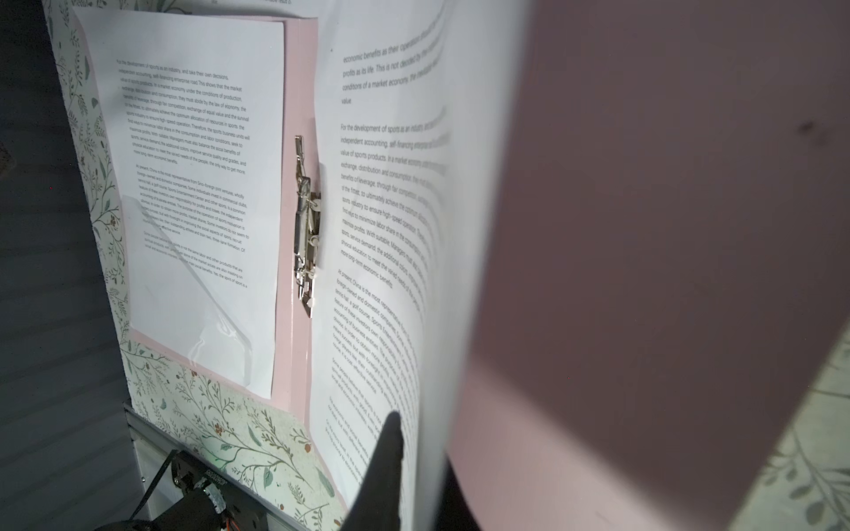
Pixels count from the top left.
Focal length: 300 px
Operator: Ranking the objects by how close they appear to the image's bottom edge, closest first, does the pale pink folder at pixel (290, 379) rank above the printed page at pixel (187, 74)?
Robot: yes
Operator: If this image were a map with north pointing up, which of the printed page at pixel (187, 74) or the pale pink folder at pixel (290, 379) would lie further north?
Robot: the printed page
Operator: If arms enter from the left and right edges of the photo and the nearer arm always does the grasp, should the left arm take the printed page at pixel (187, 74)?
Robot: yes
